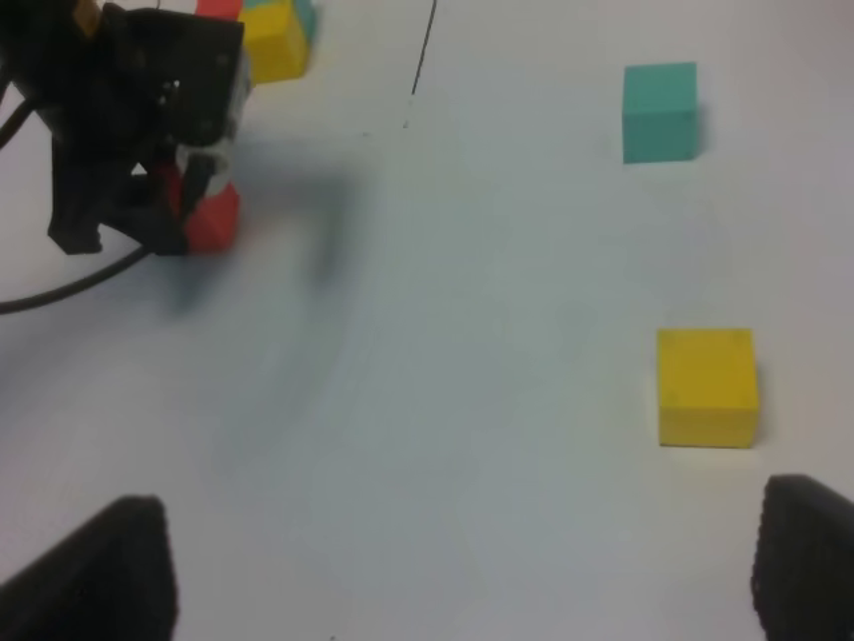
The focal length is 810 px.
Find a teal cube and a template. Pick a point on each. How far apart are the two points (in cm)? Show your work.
Teal cube: at (659, 114), depth: about 43.4 cm
Template: at (274, 39), depth: about 54.1 cm
Difference in the image plane: about 23.7 cm
Depth difference = 54.1 - 43.4 = 10.7 cm
Total distance = sqrt(difference in the image plane^2 + depth difference^2) = sqrt(23.7^2 + 10.7^2) = 26.0 cm
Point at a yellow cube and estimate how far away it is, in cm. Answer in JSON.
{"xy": [707, 387], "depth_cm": 33.5}
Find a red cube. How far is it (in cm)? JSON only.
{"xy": [212, 215], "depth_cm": 45.8}
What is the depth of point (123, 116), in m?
0.364
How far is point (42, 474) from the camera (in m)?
0.402
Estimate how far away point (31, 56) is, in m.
0.329
